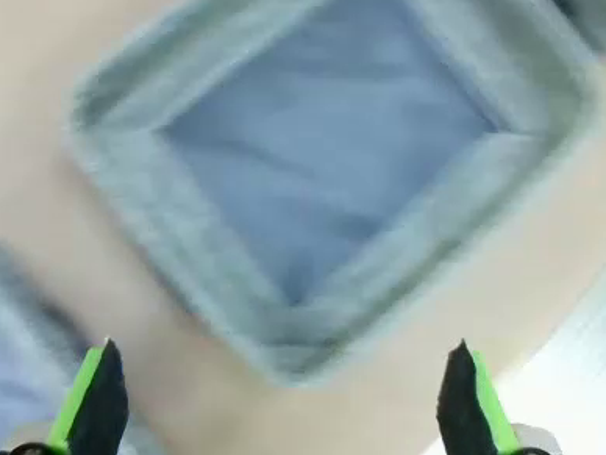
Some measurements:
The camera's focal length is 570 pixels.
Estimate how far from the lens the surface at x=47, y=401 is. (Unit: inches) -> 13.6 inches
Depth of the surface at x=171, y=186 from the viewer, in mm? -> 367 millimeters
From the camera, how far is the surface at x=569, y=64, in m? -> 0.348 meters
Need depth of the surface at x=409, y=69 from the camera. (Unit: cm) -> 40.4 centimeters
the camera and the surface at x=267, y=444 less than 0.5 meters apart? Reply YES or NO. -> YES
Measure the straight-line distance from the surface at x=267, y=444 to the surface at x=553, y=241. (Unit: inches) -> 10.6 inches
